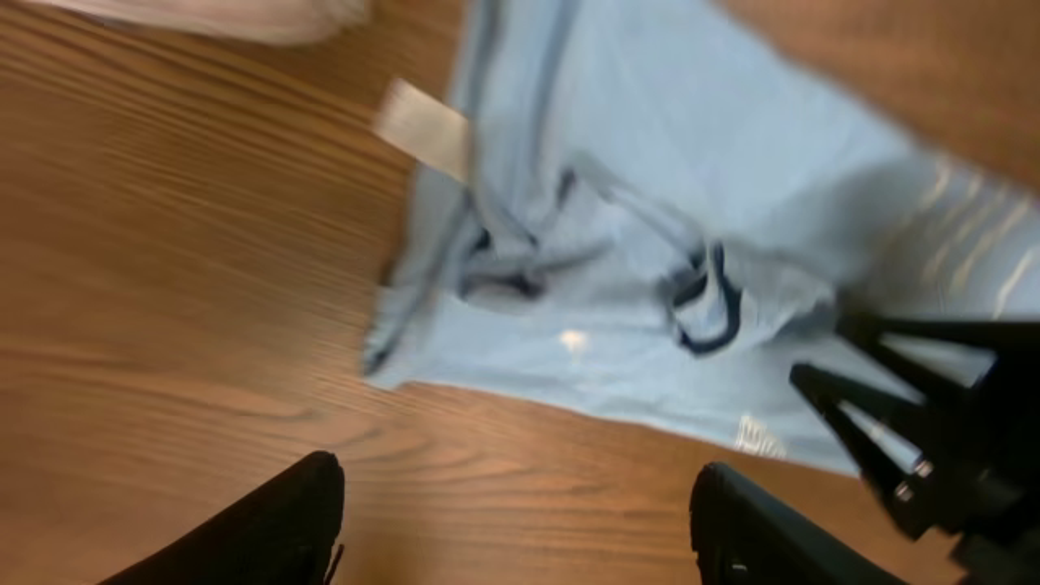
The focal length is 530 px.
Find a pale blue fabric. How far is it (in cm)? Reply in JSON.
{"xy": [619, 91], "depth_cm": 23.2}
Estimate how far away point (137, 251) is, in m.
0.244
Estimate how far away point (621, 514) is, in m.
0.338
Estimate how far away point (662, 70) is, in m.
0.232
